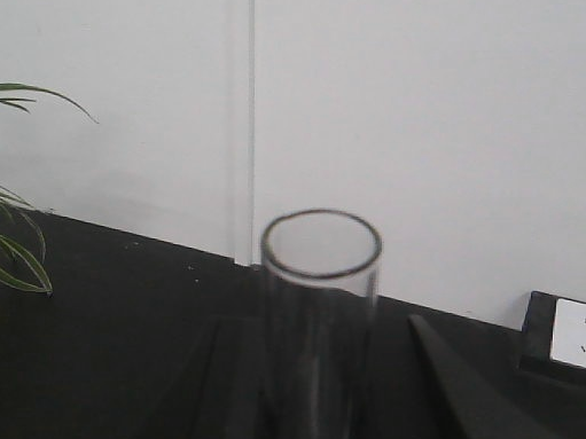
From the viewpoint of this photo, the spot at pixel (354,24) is 0.750 m away.
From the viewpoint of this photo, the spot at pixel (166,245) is 1.006 m away.
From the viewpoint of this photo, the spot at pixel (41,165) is 1.073 m away.
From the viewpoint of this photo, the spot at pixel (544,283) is 0.785 m away.
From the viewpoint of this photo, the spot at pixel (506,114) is 0.717 m away.
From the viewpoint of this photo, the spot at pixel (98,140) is 0.996 m away.
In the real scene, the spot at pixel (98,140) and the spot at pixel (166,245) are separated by 0.218 m, point to point.
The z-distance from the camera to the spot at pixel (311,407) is 0.093 m.
